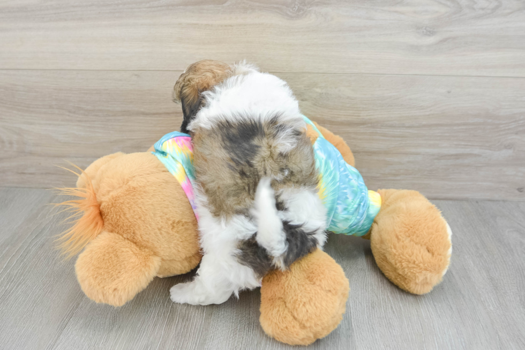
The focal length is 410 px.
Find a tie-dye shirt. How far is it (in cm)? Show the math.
Location: (331, 181)
Opposite edges: (151, 152), (380, 202)
Span in pixels = sqrt((380 - 151)^2 + (202 - 152)^2) = 234 px
Physical span: about 29.1 cm
Distance from the camera = focal length * physical span / span in pixels = 410 * 29.1 / 234 = 51.0 cm
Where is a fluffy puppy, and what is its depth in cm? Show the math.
Location: (247, 181)
Opposite edges: (245, 64), (249, 287)
Span in pixels = sqrt((249 - 245)^2 + (287 - 64)^2) = 223 px
Physical span: about 23.7 cm
Distance from the camera = focal length * physical span / span in pixels = 410 * 23.7 / 223 = 43.6 cm
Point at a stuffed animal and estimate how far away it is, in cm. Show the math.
Location: (169, 243)
Opposite edges: (75, 224), (447, 265)
Span in pixels = sqrt((447 - 75)^2 + (265 - 224)^2) = 374 px
Physical span: about 41.7 cm
Distance from the camera = focal length * physical span / span in pixels = 410 * 41.7 / 374 = 45.7 cm
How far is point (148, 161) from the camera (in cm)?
47.8
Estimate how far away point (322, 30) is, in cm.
58.8
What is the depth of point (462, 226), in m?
0.643
